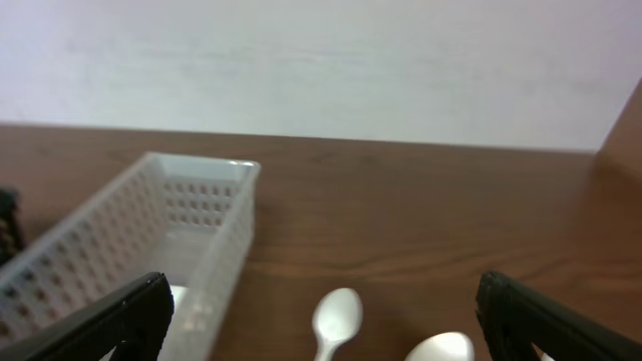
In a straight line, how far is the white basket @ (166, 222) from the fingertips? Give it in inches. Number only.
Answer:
12.5
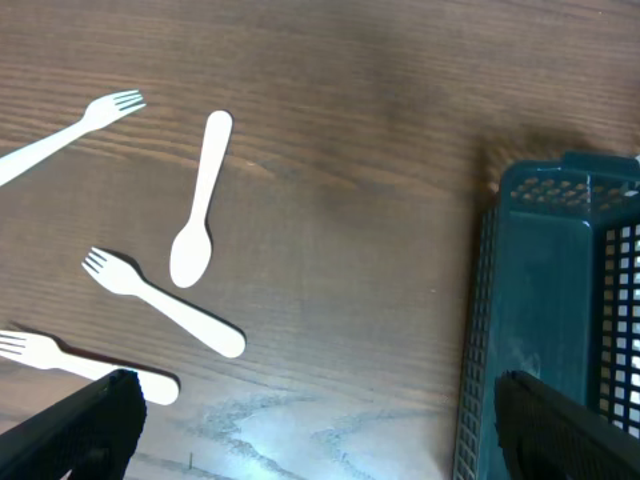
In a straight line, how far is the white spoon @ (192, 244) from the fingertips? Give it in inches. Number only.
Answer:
11.9
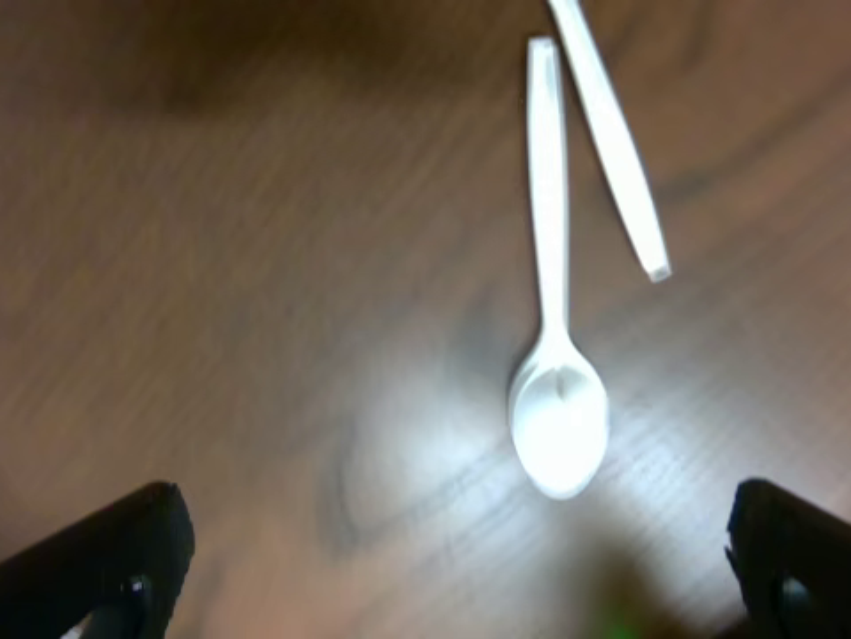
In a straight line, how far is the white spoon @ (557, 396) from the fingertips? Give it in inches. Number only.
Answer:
5.3
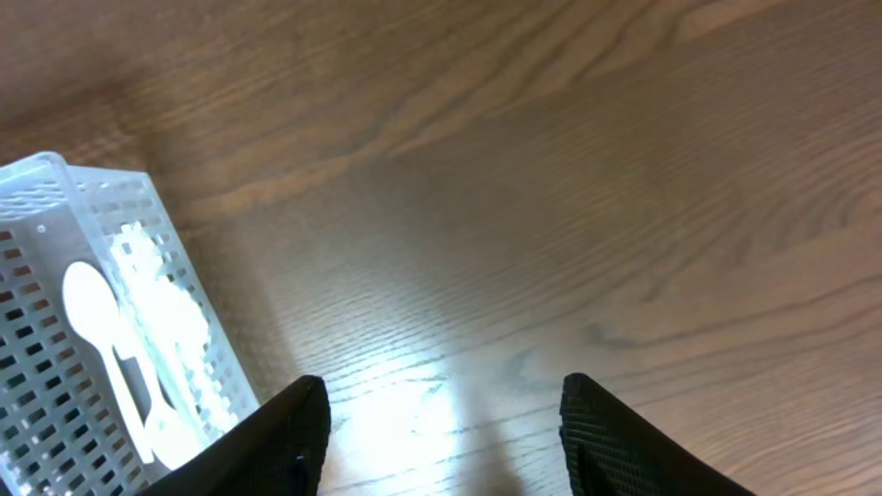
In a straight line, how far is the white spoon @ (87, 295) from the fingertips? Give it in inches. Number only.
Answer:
14.1
